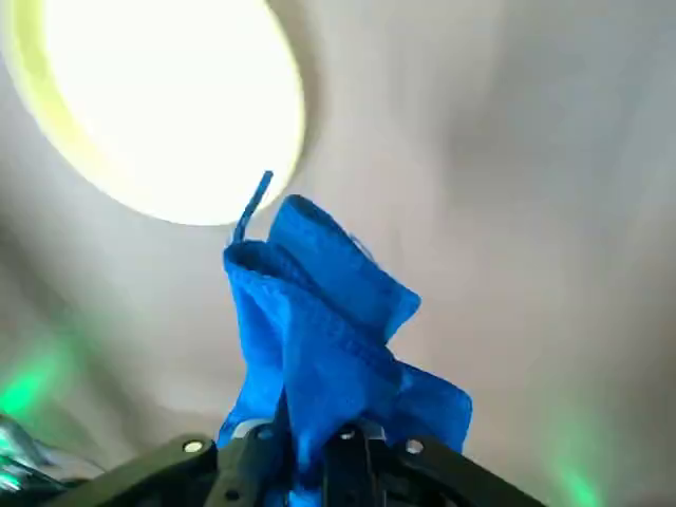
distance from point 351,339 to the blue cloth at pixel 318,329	1.1 centimeters
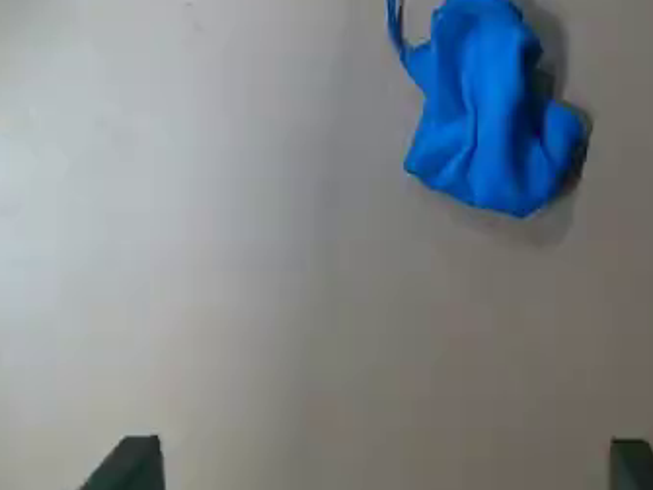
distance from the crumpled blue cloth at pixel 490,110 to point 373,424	27.0 centimeters
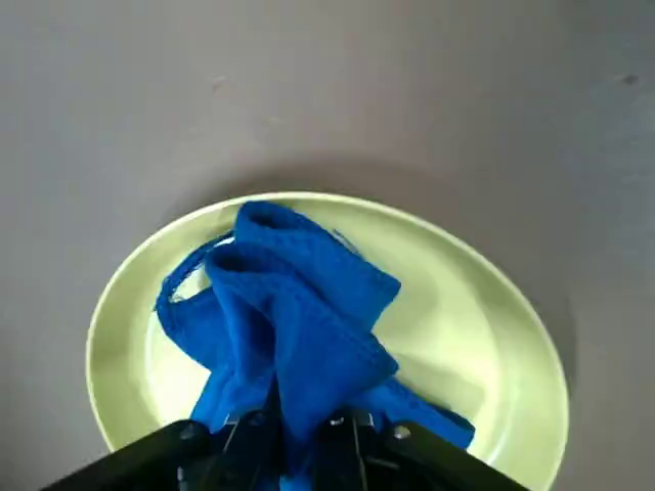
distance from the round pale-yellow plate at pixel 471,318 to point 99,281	15.4 centimeters
